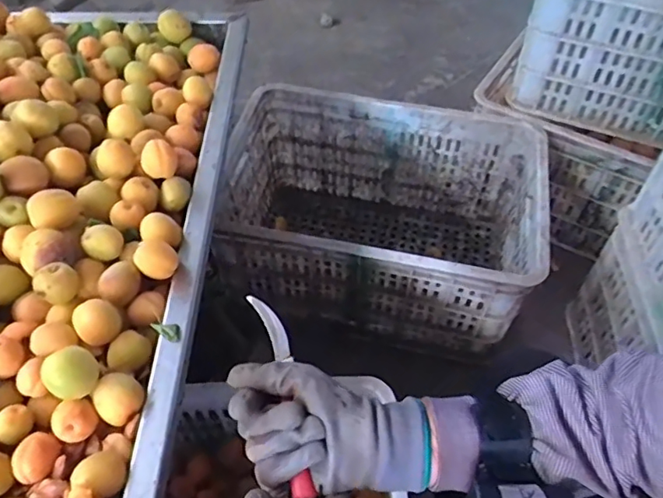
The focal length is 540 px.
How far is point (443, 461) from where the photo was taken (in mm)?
373

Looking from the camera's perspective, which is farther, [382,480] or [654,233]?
[654,233]

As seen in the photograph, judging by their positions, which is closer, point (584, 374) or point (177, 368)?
point (584, 374)

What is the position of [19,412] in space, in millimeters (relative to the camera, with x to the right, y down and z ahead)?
(-257, 134, 445)

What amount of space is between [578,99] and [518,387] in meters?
0.69

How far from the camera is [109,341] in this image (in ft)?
1.59

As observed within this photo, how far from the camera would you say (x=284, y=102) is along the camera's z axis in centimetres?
104.2

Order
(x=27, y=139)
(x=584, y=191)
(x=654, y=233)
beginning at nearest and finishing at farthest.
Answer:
(x=27, y=139) < (x=654, y=233) < (x=584, y=191)

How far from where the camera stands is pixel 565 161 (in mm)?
981

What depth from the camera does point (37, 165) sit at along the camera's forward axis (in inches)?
22.37

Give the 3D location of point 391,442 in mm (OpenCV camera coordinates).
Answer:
(41, 133, 370)

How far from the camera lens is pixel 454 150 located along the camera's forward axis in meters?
1.03

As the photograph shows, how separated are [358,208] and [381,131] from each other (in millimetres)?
206

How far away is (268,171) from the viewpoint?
1.14m

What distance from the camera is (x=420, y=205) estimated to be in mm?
1166

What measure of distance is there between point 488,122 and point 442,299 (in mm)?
326

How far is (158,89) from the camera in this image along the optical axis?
2.342ft

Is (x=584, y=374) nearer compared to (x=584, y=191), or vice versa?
(x=584, y=374)

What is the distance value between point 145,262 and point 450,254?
0.73 meters

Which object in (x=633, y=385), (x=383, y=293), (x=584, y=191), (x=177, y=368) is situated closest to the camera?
(x=633, y=385)

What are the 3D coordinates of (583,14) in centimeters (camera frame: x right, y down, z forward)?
(37.2, -34.7, 79.9)

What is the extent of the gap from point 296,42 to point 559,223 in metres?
0.81

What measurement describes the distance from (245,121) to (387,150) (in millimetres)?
280
